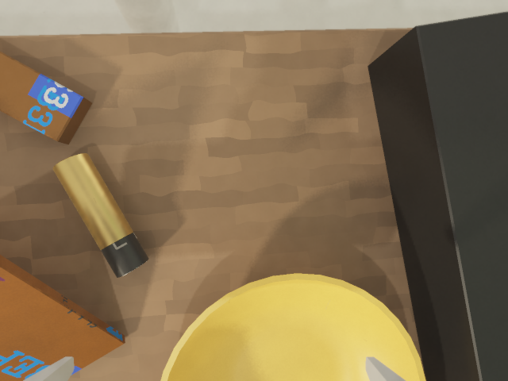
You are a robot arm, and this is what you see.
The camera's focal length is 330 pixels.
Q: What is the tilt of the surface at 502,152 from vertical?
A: 90 deg
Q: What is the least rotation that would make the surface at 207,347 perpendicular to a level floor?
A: 48 deg
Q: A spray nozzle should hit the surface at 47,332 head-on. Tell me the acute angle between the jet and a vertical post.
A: 39 deg
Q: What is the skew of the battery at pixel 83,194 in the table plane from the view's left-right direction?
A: 61 deg
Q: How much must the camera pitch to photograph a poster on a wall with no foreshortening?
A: 84 deg
